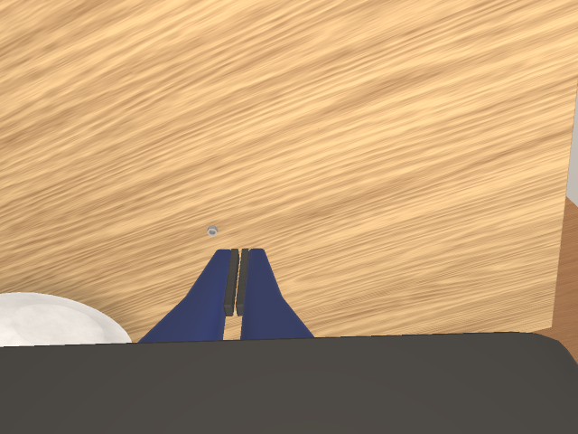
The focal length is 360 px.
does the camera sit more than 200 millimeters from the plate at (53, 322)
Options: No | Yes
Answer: Yes
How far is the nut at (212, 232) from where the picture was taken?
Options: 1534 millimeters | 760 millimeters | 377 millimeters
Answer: 377 millimeters
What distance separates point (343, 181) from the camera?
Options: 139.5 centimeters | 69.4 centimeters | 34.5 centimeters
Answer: 34.5 centimeters
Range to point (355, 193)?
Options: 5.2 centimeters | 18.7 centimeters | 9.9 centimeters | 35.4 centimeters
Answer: 35.4 centimeters
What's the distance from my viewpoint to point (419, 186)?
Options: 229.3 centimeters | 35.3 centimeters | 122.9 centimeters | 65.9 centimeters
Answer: 35.3 centimeters
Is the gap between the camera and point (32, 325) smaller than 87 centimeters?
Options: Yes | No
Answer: Yes
